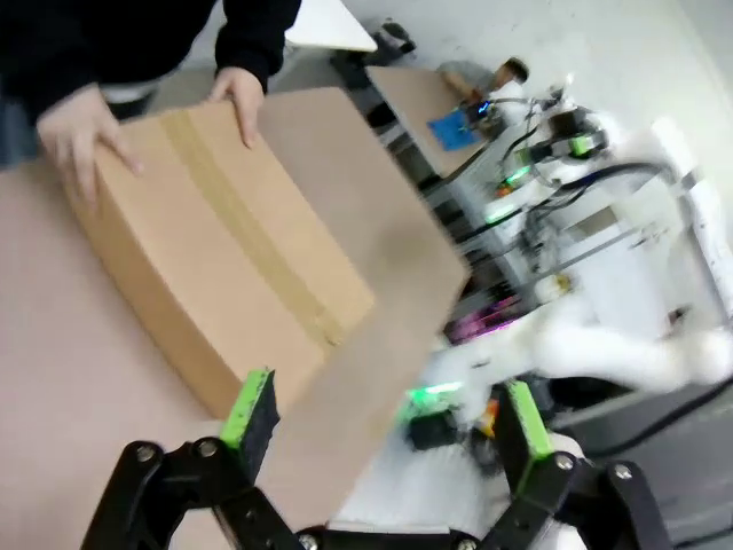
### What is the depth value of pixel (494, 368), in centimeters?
about 85.4 centimeters

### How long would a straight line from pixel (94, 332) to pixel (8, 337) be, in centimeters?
about 10.0 centimeters

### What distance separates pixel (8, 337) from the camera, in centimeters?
about 30.0 centimeters

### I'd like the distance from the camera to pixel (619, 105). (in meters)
about 2.521 meters

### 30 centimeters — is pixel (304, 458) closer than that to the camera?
no

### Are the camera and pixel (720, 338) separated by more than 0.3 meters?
yes

